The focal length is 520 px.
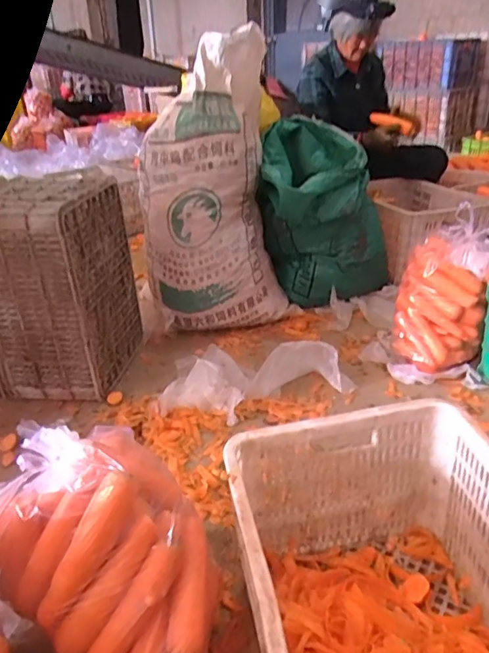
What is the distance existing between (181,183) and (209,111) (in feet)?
0.661

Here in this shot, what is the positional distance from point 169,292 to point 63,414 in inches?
17.68

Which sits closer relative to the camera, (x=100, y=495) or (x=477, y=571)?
(x=100, y=495)

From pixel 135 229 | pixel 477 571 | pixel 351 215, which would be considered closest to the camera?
pixel 477 571

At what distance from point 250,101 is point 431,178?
37.07 inches

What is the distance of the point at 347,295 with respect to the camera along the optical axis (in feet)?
5.422

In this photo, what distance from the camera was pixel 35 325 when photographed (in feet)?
3.948

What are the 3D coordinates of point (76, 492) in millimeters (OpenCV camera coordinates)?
(-219, 217, 679)

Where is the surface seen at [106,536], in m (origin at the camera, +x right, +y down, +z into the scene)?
(-0.177, 0.270, 0.669)

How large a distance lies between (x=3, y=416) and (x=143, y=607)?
0.757 metres

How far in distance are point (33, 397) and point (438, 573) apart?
98.0 cm

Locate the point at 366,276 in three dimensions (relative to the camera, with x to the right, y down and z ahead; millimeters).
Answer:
(385, -157, 1640)

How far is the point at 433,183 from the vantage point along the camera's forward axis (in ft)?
6.615

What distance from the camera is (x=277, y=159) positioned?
1.631 meters

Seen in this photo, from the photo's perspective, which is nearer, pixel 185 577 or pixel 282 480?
pixel 185 577

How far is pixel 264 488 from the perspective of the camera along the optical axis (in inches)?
31.19

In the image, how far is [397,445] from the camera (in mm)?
791

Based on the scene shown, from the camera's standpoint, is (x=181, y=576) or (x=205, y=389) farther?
(x=205, y=389)

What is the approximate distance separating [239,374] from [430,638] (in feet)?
2.288

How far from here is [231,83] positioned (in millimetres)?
1380

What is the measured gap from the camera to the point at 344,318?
1.593m

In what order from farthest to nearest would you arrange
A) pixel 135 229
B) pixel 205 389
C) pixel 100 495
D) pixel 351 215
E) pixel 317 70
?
1. pixel 135 229
2. pixel 317 70
3. pixel 351 215
4. pixel 205 389
5. pixel 100 495

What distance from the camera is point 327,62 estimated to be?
6.464 ft
